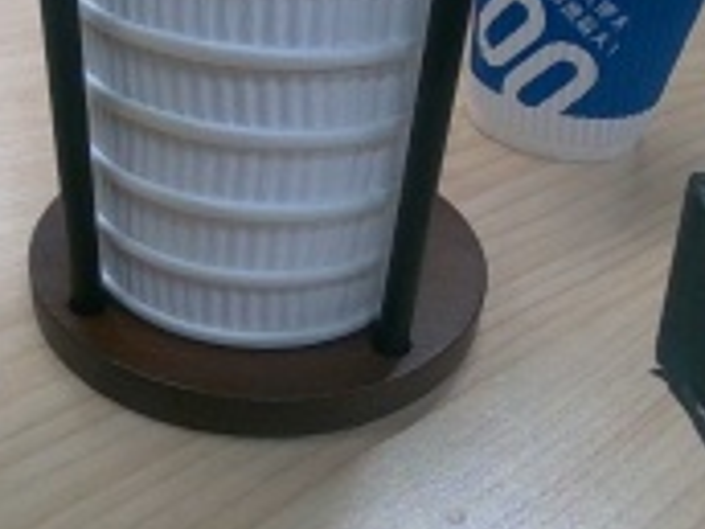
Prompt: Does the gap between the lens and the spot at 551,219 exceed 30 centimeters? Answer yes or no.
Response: no

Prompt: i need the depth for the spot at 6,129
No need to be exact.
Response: 27 centimeters

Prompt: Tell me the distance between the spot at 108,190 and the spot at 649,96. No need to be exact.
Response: 18 centimeters

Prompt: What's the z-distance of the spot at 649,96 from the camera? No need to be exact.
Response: 28 centimeters

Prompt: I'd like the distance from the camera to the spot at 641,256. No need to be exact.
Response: 25 centimeters

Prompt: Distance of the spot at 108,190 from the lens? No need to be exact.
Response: 17 centimeters

